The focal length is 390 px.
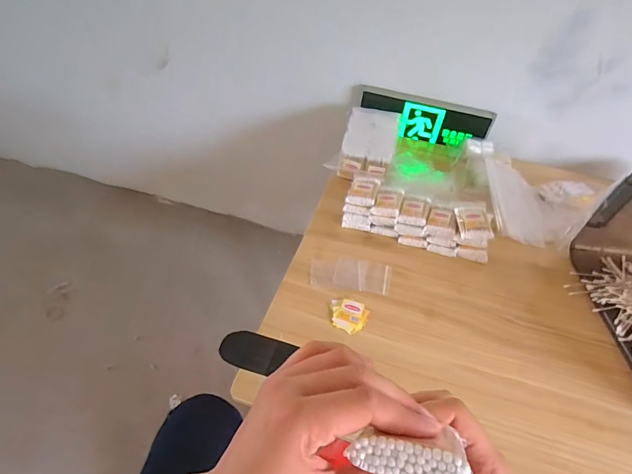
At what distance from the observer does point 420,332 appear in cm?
66.8

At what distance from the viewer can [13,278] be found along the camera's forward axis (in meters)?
1.205

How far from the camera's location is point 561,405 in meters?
0.575

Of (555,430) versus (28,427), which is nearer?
(555,430)

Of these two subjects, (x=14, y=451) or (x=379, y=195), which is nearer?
(x=379, y=195)

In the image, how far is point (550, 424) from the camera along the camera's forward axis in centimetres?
55.9

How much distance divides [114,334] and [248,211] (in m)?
0.698

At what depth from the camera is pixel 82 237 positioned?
1.309 metres

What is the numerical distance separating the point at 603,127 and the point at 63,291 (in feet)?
5.064

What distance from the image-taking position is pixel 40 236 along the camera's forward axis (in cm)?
125.8

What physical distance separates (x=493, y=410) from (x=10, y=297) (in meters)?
1.355

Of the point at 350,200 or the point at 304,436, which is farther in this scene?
the point at 350,200

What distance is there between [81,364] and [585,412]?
115.7 centimetres

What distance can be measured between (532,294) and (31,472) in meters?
1.290

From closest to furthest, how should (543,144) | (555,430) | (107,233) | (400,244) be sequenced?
(555,430) < (400,244) < (543,144) < (107,233)

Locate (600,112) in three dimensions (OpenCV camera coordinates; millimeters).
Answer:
(642, -281, 884)

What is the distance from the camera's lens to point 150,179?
154.1cm

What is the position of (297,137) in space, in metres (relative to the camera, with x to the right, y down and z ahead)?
(-0.073, -0.406, 1.593)

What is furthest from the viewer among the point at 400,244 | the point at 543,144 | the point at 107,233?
the point at 107,233

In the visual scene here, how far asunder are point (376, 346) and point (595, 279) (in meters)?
0.455

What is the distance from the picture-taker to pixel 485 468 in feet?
0.810

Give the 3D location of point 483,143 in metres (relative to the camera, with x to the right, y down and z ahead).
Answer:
(0.410, -0.229, 0.962)

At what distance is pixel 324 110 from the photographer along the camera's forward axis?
1.574m
